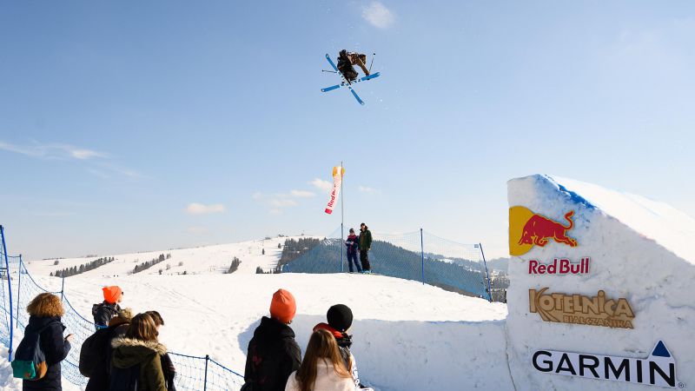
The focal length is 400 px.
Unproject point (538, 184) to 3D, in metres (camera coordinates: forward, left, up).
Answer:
(6.50, -3.13, 0.18)

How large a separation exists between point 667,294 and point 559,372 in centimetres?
183

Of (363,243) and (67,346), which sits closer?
(67,346)

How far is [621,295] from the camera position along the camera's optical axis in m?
5.53

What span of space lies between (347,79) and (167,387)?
1082 cm

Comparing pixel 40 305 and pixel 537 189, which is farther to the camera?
pixel 537 189

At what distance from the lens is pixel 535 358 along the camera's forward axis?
6148 millimetres

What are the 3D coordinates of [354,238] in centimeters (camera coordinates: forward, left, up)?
(1509, -25, -164)

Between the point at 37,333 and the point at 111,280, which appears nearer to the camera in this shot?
the point at 37,333

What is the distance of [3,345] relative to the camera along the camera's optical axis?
6.39m

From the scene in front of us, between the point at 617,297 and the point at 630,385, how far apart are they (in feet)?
3.78

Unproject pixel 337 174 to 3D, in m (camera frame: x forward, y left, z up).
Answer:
(18.94, 0.48, 1.02)

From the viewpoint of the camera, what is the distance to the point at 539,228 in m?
6.36

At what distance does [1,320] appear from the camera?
812 centimetres

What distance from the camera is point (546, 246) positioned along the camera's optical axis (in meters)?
6.27

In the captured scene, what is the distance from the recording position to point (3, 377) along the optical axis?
556 cm

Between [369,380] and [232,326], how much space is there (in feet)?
13.3

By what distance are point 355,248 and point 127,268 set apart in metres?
38.9

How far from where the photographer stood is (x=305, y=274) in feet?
51.4

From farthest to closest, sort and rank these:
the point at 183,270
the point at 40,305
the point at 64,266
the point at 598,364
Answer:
the point at 64,266, the point at 183,270, the point at 598,364, the point at 40,305

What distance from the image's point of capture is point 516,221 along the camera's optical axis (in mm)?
6695

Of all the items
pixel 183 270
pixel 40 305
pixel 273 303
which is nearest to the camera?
pixel 273 303

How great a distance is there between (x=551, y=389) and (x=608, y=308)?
150 cm
